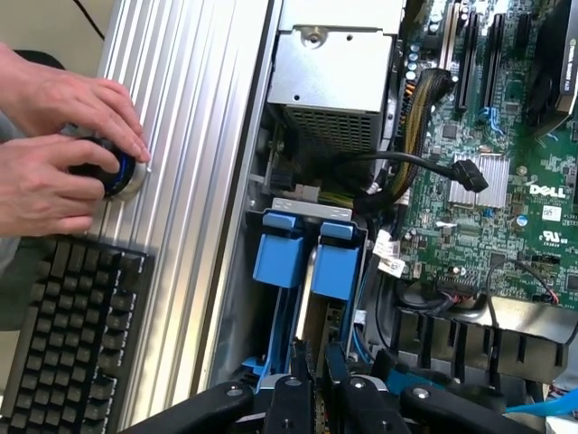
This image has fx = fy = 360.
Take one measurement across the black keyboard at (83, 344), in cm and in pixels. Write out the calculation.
Physical size: about 12.4 cm
Endpoints: (21, 331), (132, 355)
Size in pixels = sqrt((132 - 21)^2 + (355 - 331)^2) = 114 px
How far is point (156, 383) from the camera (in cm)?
37.0
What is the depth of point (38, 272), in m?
0.377
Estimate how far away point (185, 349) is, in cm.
36.8
